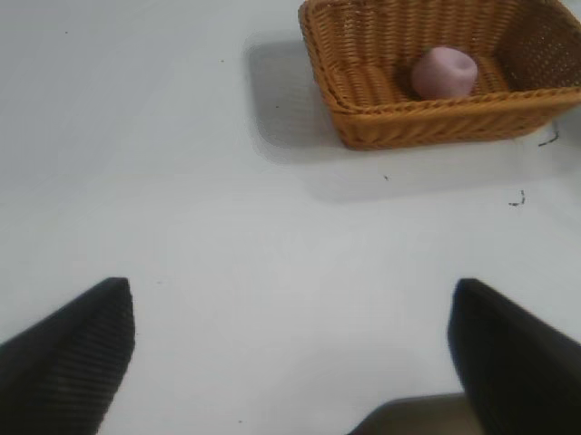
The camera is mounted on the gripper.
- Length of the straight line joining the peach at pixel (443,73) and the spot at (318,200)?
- 17.2 cm.
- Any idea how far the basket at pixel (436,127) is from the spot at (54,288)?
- 33.1 cm.
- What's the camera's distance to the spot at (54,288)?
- 35.3 cm.
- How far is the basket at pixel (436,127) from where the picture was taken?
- 40.5 cm.
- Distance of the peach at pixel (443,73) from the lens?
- 44.1 cm.
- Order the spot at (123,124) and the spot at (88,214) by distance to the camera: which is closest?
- The spot at (88,214).
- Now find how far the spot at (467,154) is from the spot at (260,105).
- 20.7 cm.
